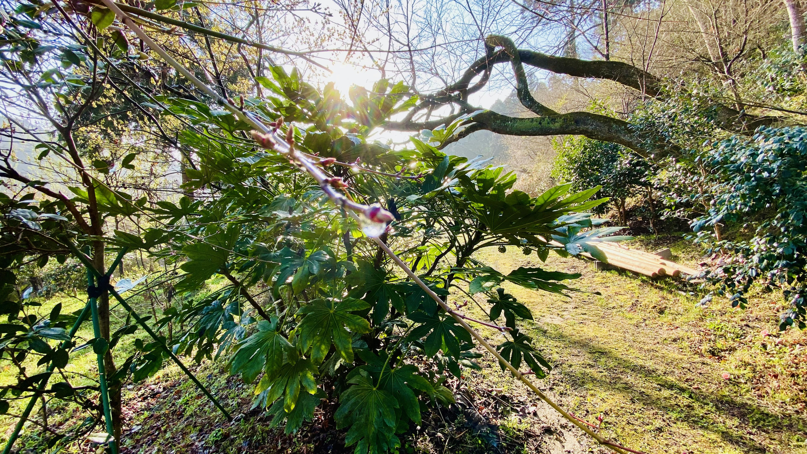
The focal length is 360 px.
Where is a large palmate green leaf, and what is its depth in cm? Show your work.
Location: (524, 207)
Endpoints: (471, 207), (607, 199)
Size in the image = √((607 - 471)² + (207 - 199)²) = 136 px
Real size ≈ 42.8 cm
Distance = focal length · real size / size in the image = 360 · 42.8 / 136 = 113.3 cm
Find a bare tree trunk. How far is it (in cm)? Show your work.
Location: (109, 355)
Endpoints: (92, 187), (119, 442)
Size in the image = √((119 - 92)² + (442 - 187)²) = 256 px
Real size ≈ 85.8 cm
Distance = focal length · real size / size in the image = 360 · 85.8 / 256 = 120.7 cm
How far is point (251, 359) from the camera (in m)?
1.056
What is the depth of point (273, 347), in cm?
107.9
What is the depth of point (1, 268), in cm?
106.6
